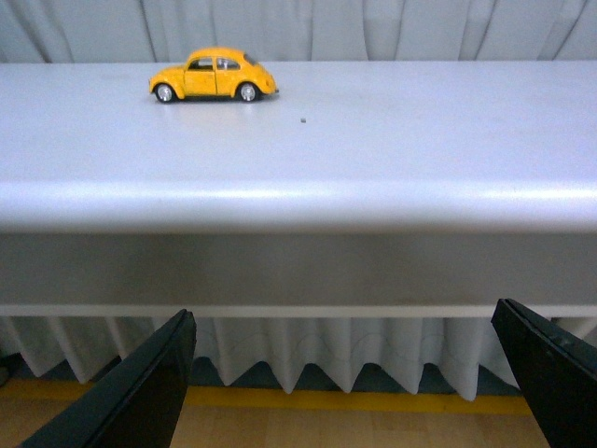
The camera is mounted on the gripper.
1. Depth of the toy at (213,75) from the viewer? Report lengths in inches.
It's 14.7 inches away.
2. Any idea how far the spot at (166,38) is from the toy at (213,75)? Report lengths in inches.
I'd say 10.9 inches.
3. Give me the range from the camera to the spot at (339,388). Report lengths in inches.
That's 35.0 inches.
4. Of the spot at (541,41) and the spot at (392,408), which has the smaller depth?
That's the spot at (541,41).
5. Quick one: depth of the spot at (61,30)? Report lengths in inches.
Maybe 22.4 inches.
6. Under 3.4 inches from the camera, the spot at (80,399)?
yes
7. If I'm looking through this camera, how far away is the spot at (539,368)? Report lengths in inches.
Close to 3.2 inches.
